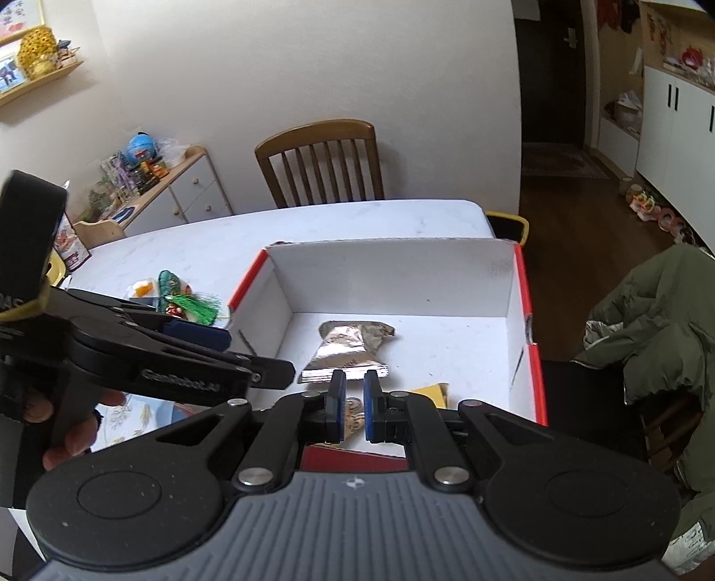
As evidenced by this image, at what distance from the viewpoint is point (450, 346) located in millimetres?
351

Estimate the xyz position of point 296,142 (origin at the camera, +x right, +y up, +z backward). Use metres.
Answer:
(-0.205, 0.555, -1.087)

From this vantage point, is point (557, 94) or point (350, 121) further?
point (557, 94)

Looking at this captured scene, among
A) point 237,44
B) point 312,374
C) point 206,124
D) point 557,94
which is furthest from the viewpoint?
point 557,94

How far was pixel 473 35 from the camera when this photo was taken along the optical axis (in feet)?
2.635

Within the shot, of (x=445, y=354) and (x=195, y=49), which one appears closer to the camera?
(x=445, y=354)

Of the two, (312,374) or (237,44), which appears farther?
(237,44)

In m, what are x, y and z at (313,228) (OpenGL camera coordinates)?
(-0.073, 0.125, -0.586)

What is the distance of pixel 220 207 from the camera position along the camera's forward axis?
1365 millimetres

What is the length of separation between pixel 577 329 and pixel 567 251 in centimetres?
50.5

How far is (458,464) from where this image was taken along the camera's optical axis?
5.9cm

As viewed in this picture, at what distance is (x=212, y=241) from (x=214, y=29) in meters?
0.941

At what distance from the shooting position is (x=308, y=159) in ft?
3.830

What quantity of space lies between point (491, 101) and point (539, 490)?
1260mm

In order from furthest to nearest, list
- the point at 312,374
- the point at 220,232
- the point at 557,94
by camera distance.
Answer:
1. the point at 557,94
2. the point at 220,232
3. the point at 312,374

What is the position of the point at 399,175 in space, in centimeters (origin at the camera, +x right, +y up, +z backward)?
(17.5, 48.3, -124.4)

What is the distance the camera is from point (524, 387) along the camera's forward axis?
0.739ft

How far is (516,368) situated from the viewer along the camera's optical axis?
0.267 m

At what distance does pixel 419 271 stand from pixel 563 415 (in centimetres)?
45.4

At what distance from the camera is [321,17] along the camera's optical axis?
832 mm

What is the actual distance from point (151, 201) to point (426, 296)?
3.384 ft

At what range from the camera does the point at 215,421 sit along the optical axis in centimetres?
8.0

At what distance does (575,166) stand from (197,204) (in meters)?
2.530
